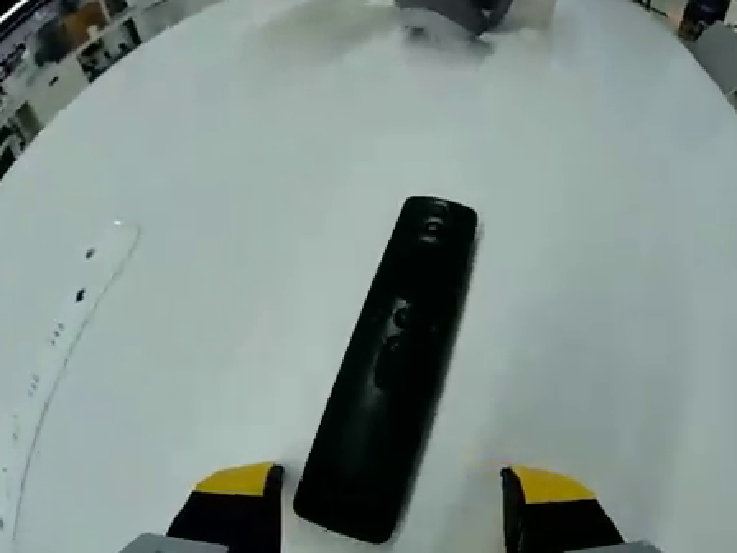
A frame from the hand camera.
Input: Checking: how far is the spot at [553, 283] from my camera right now?
Options: 0.080 m | 0.041 m | 0.303 m | 0.155 m
Output: 0.155 m
Input: Distance of the spot at [231, 392] from the lens?
Options: 0.072 m | 0.142 m | 0.280 m
Output: 0.142 m
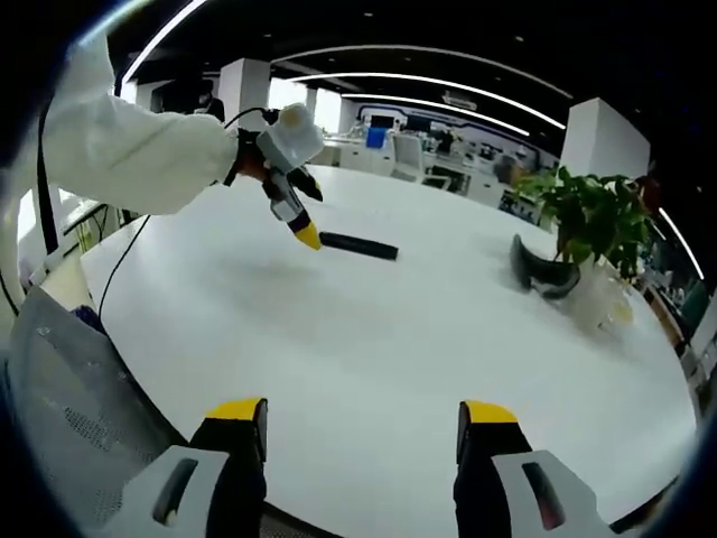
Input: Checking: how far is the spot at [338, 267] from my camera right now?
Options: 0.377 m | 0.175 m
Output: 0.377 m
Input: Distance of the spot at [180, 145] from the lens?
Options: 0.311 m | 0.041 m | 0.080 m | 0.158 m
Output: 0.158 m
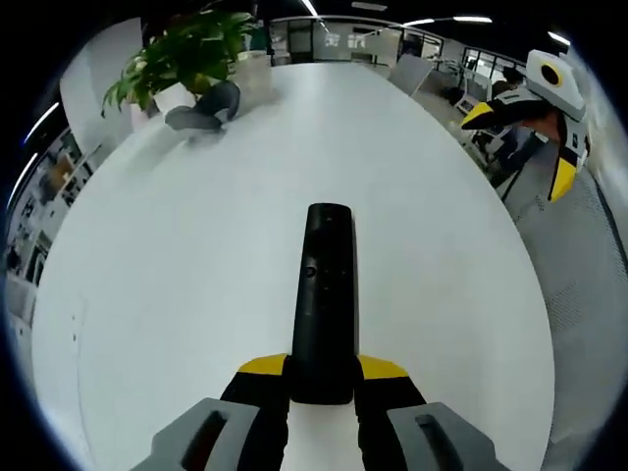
Input: Checking: how far is the spot at [280, 335] from my camera right now?
Options: 0.088 m | 0.135 m | 0.058 m | 0.038 m
Output: 0.135 m
Input: Distance of the spot at [247, 229] from the lens?
Options: 0.182 m | 0.281 m | 0.076 m | 0.118 m
Output: 0.182 m
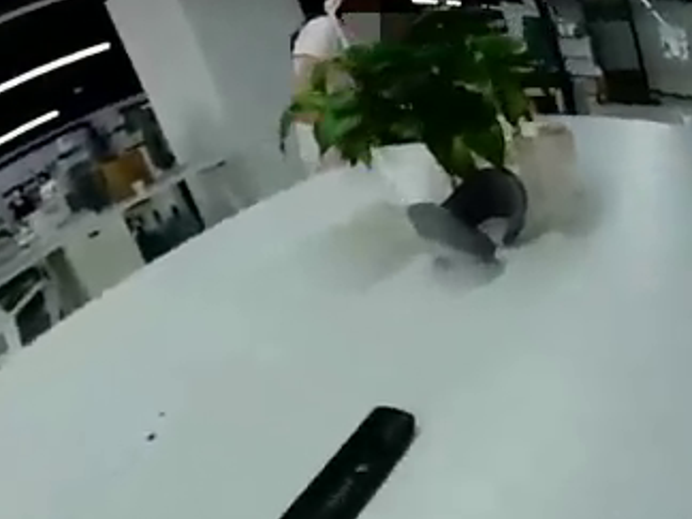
Input: Checking: how far is the spot at [95, 189] from my camera right now?
Options: 4.025 m | 2.816 m | 1.970 m | 1.378 m
Output: 2.816 m
Input: Distance of the spot at [118, 171] from the lens?
Options: 2.748 m | 8.535 m | 4.843 m
Output: 2.748 m
